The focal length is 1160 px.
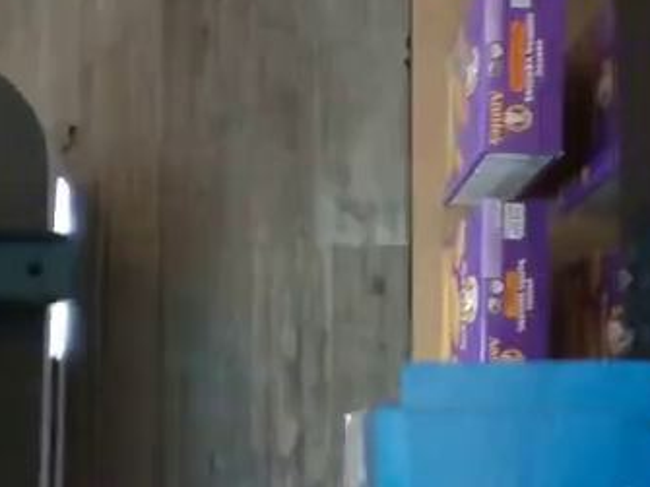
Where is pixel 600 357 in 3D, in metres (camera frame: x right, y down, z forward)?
(0.208, 0.086, 0.870)

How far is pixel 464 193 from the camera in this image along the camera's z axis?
0.945 metres

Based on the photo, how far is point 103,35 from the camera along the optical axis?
3.556ft

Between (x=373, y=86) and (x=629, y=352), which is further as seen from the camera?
(x=373, y=86)

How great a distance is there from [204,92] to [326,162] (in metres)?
0.128

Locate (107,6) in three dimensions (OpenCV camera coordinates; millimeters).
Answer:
(-198, -215, 1089)

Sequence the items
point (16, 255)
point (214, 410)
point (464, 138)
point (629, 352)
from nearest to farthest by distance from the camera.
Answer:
point (629, 352)
point (16, 255)
point (464, 138)
point (214, 410)

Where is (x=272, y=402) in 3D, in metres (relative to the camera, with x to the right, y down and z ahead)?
(-0.046, 0.141, 1.032)

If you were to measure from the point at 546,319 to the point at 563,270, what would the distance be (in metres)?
0.195

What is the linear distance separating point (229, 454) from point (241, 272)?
16.2cm

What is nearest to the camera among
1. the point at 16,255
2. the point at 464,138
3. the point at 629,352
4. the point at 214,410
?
the point at 629,352

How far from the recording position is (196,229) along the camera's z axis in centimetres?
105.7

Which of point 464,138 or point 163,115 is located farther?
point 163,115

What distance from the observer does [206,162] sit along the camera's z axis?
3.503 feet

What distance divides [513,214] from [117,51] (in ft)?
1.479

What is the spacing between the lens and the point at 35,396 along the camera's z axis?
70.4cm

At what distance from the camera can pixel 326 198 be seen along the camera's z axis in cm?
106.8

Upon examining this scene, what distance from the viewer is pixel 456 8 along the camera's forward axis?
40.89 inches

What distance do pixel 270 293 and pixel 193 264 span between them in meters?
0.074

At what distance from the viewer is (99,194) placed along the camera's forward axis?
1.058m

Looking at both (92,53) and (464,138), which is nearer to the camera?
(464,138)

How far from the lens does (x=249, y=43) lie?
1090 mm

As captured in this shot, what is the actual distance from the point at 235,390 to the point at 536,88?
1.293 ft
